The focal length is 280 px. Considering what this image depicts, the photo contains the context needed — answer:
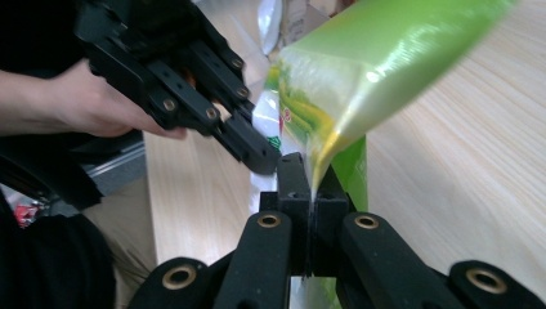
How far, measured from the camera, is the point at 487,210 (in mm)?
206

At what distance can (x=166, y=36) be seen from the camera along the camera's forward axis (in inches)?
6.58

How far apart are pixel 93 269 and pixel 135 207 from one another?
0.092 meters

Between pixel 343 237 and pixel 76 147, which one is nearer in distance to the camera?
pixel 343 237

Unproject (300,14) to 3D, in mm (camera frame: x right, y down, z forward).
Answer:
(31, -153, 305)

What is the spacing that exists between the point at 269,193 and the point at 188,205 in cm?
20.6

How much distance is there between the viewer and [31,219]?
1.164 metres

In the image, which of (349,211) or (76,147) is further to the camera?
(76,147)

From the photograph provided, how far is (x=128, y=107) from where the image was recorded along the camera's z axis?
0.652 feet

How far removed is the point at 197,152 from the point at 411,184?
219 mm

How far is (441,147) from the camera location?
0.246 metres

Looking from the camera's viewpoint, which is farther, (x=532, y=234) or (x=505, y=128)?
(x=505, y=128)

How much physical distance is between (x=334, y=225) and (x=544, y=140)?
0.254 meters

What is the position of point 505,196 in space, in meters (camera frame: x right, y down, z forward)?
(0.174, 0.031, 0.208)

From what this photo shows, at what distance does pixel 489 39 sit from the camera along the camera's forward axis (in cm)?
30.6

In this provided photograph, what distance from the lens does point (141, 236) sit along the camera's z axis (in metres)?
0.373

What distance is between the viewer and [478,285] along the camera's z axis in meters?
0.052
